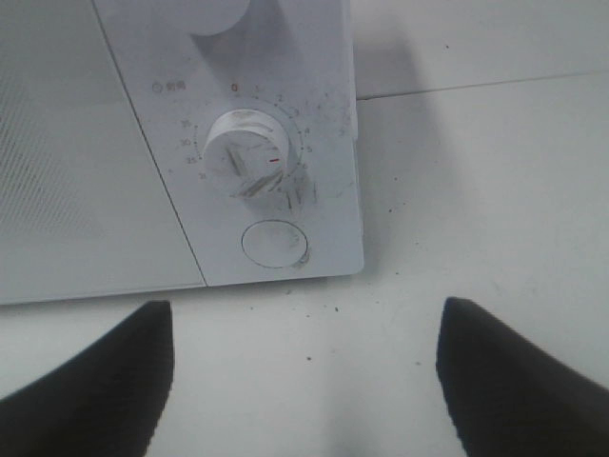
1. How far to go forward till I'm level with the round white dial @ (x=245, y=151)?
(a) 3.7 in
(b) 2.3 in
a
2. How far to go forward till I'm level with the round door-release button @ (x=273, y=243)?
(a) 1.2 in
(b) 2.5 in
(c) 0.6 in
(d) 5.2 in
d
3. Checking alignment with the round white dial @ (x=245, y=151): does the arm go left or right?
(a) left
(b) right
a
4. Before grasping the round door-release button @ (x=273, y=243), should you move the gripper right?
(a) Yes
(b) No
b
